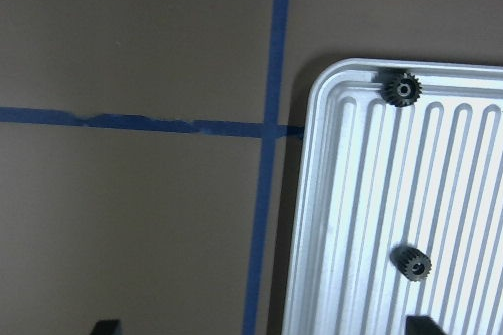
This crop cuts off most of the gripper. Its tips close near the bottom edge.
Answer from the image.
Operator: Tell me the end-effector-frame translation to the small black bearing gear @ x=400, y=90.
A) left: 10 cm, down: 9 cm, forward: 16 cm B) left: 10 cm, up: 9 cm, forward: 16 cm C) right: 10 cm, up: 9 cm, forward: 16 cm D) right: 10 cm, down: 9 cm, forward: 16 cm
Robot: C
